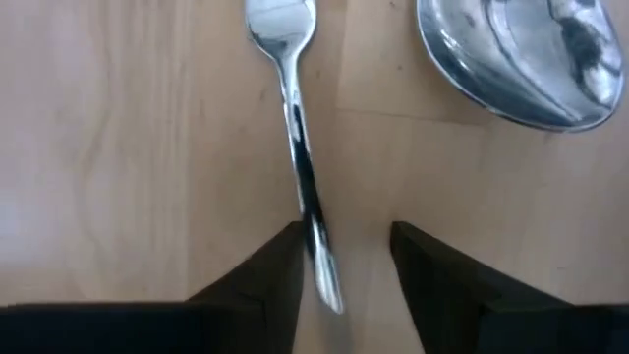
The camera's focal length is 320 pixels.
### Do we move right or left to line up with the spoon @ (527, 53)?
It's right for the spoon @ (527, 53).

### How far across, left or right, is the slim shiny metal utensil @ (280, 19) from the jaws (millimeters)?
For the slim shiny metal utensil @ (280, 19): 20 mm left.

